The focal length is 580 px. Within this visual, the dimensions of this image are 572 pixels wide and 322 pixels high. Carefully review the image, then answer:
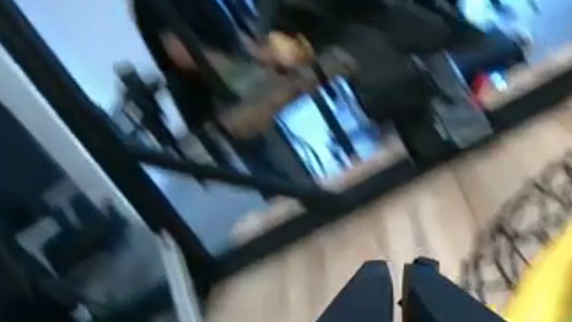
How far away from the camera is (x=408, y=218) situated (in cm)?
76.4

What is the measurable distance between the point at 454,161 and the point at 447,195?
75 mm

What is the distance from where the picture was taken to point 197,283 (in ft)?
2.917

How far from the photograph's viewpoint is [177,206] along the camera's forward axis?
33.89 inches

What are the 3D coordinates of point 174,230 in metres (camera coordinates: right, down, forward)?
(-0.160, 0.103, 0.864)

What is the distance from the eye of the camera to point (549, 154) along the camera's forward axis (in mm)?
697

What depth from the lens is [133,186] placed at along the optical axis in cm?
83.5

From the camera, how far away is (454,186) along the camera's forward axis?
768 millimetres

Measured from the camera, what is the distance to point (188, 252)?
0.875 meters

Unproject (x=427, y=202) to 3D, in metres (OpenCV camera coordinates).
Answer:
(0.194, 0.057, 0.772)

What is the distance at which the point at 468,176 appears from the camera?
769mm

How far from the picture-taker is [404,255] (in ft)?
2.287

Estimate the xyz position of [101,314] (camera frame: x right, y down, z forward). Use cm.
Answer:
(-31.1, 26.3, 101.2)
